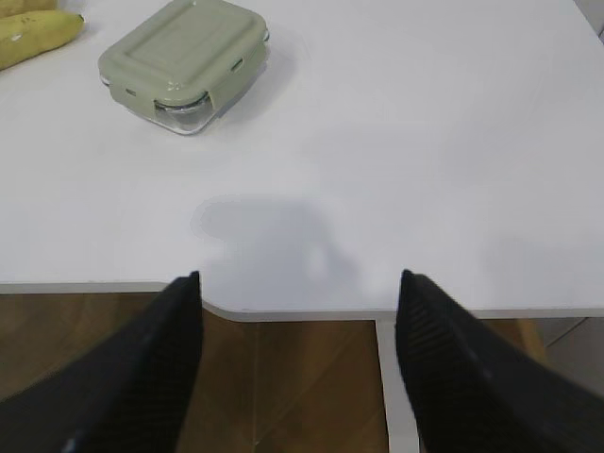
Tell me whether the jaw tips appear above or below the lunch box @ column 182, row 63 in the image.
In the image, the jaw tips are below the lunch box @ column 182, row 63.

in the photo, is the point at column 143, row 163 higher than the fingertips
Yes.

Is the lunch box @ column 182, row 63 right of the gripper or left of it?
From what I can see, left.

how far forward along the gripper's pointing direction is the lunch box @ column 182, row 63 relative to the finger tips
Approximately 0.299 m.

